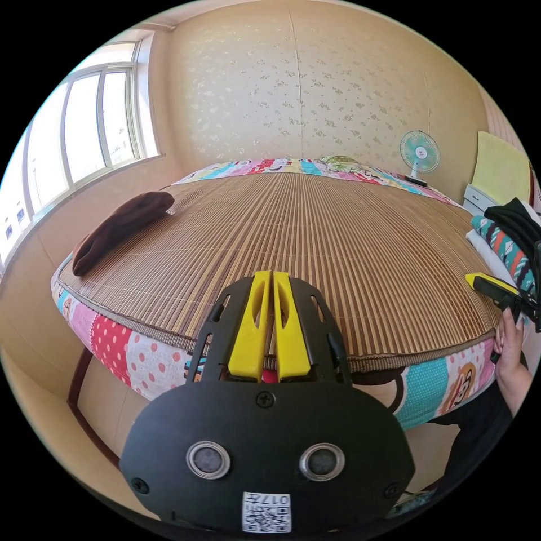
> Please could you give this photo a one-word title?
Bedroom
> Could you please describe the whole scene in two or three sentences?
This is a fisheye view of a bright bedroom, with a large bed covered by a slatted brown mat over colourful patterned bedding. A dark brown cloth item lies on the left of the bed, a green fan stands near the far right corner, and a window lets in light on the left. In the foreground is a black gripper with yellow jaws, and a person's hand holds a similar black and yellow device on the right.
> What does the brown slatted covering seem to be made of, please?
Bamboo or thin wooden strips
> Is the bamboo mat at pixel <315, 236> farther from the camera than the point at <209, 265>? Format: JSON
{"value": true}
> How far does the point at <154, 285> lie from the point of view of this shot (inches)? Format: JSON
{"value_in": 9.6}
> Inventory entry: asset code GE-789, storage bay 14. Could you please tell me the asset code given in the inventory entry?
The asset code is GE-789.
> Which is further into the scene, the point at <359, 254> or the point at <146, 363>? Format: JSON
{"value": "point at <359, 254>"}
> Under 9.4 inches from the camera, the point at <256, 215>? Format: JSON
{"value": false}
